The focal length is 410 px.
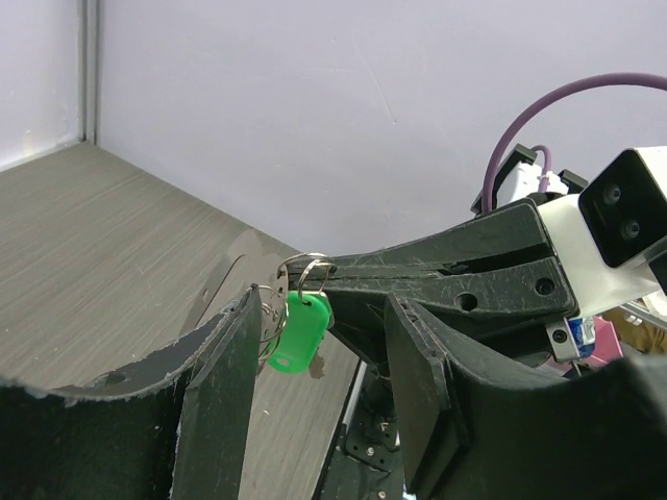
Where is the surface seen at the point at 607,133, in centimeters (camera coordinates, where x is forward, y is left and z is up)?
(62.4, -42.0, 18.3)

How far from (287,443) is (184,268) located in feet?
1.10

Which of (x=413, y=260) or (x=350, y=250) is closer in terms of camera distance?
(x=413, y=260)

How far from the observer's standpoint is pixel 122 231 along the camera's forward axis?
706mm

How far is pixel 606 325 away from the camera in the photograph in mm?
902

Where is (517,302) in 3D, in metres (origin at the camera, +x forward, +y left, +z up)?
(0.170, -0.076, -0.021)

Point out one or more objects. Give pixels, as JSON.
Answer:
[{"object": "keyring", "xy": [307, 269]}]

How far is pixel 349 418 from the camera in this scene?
59.0 centimetres

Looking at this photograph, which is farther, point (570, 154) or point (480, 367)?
point (570, 154)

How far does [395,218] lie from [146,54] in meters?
0.56

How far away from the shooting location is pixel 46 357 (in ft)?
1.64

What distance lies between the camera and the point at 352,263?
17.6 centimetres

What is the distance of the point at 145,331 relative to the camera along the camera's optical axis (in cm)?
57.7

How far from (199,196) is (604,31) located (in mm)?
759

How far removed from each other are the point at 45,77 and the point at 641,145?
101.0cm

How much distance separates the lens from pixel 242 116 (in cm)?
77.2

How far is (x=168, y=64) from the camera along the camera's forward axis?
75.7cm
